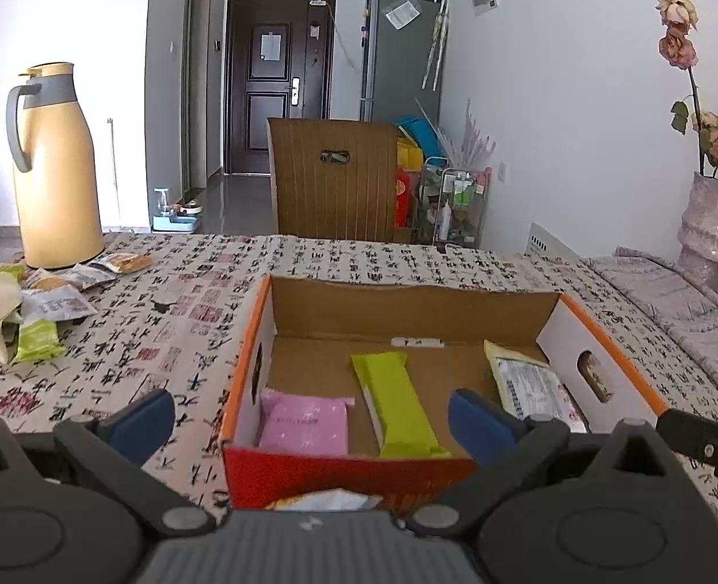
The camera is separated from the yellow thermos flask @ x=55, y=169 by 475 millimetres.
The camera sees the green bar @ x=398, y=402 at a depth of 331 millimetres.
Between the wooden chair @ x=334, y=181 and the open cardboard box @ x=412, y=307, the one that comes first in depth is the open cardboard box.
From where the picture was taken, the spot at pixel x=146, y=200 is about 2541 millimetres away.
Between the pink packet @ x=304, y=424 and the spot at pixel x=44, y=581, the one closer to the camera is the spot at pixel x=44, y=581.
